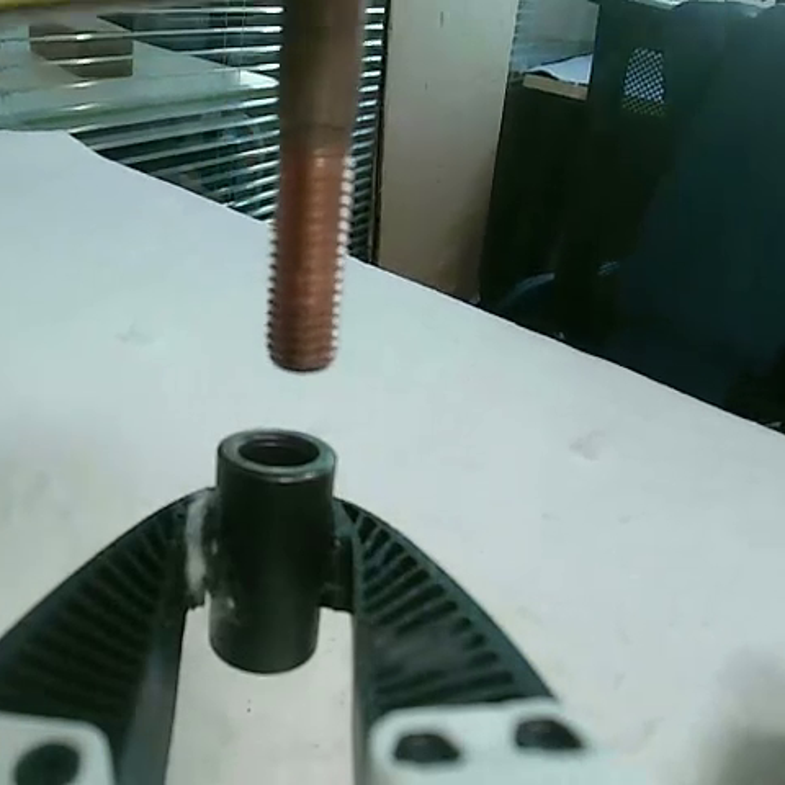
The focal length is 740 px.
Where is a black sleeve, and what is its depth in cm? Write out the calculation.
Pixel: (275, 488)
Endpoints: (258, 672), (276, 431)
Size in the image = sqrt((276 - 258)^2 + (672 - 431)^2) = 242 px
True size: about 4.2 cm
Depth = focal length * true size / size in the image = 740 * 4.2 / 242 = 12.8 cm
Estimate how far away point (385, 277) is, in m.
0.53
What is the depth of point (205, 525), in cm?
12.8
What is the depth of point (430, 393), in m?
0.41
